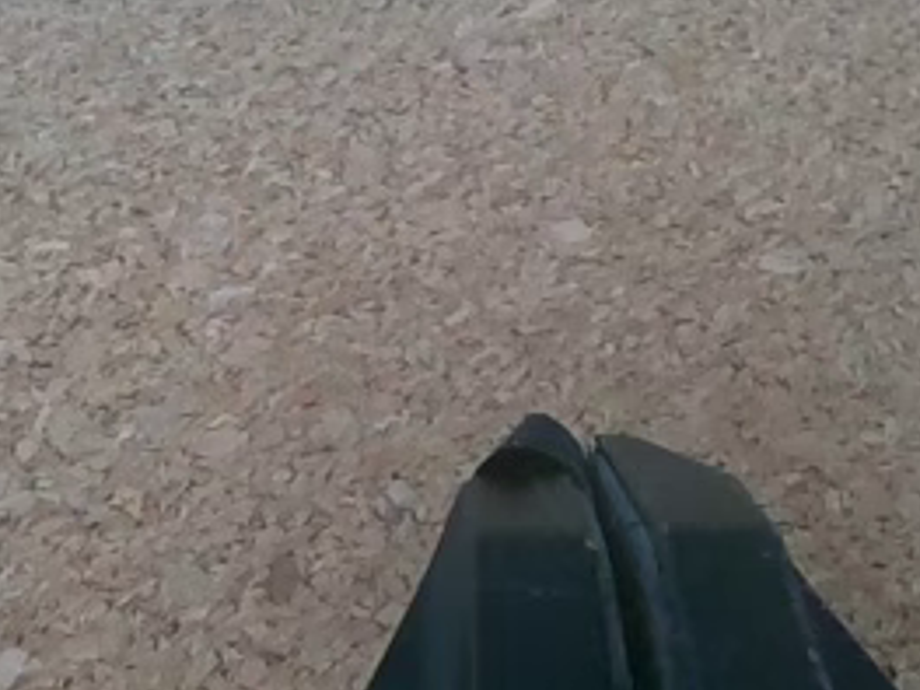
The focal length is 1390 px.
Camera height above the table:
8.9 cm
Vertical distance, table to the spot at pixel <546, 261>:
0.0 cm
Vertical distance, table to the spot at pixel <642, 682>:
2.5 cm
